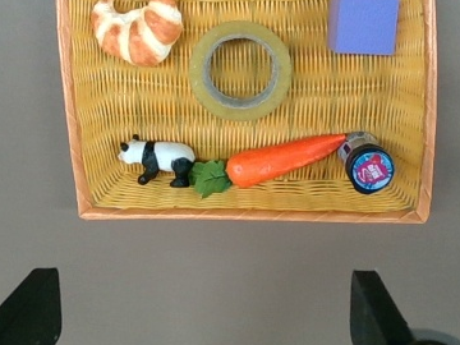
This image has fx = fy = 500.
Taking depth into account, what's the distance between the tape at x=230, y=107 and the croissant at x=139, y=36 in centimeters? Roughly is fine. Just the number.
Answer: 13
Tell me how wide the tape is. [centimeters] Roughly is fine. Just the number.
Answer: 11
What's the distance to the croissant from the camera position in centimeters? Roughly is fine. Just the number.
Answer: 54
